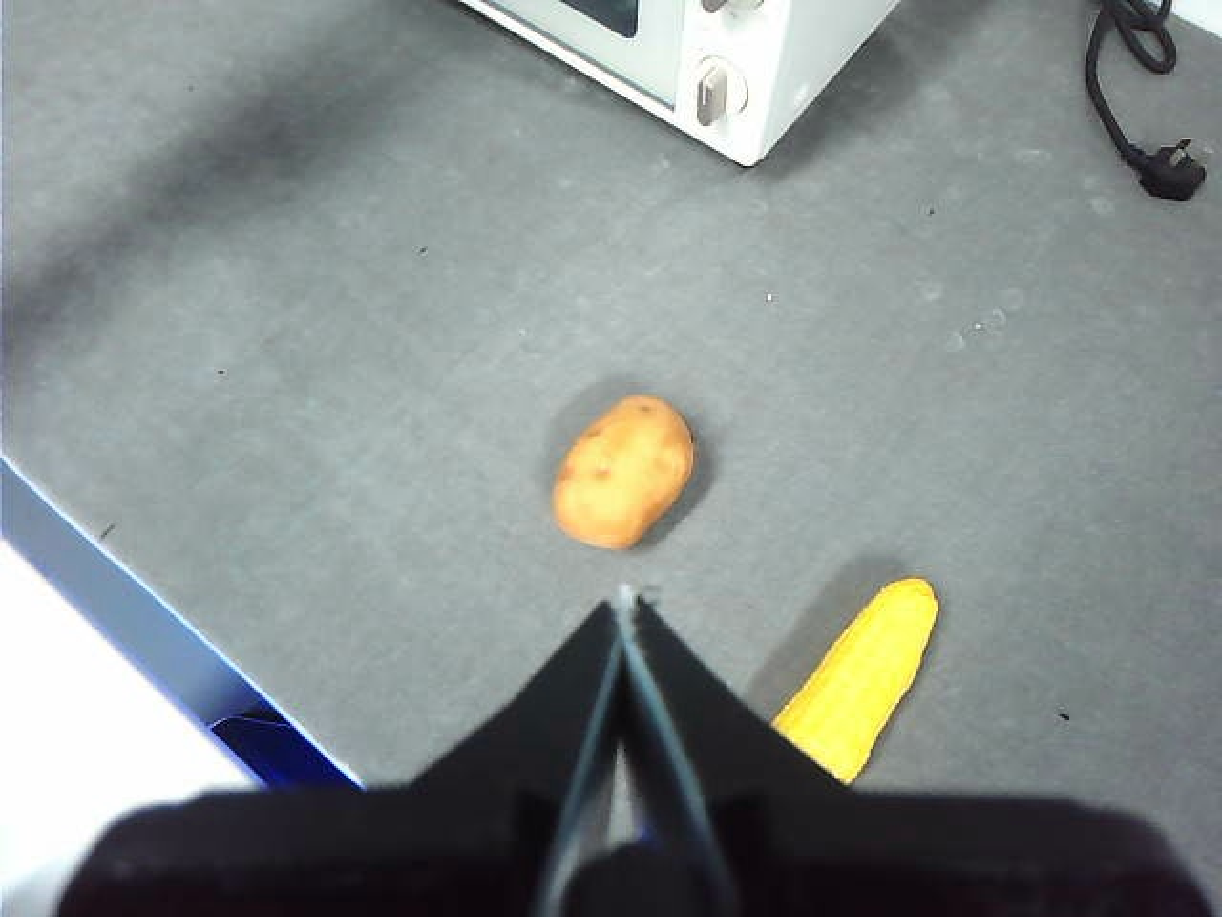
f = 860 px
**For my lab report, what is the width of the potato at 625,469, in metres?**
About 0.059 metres, judging by the image.

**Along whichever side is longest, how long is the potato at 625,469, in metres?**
I'd put the potato at 625,469 at 0.088 metres.

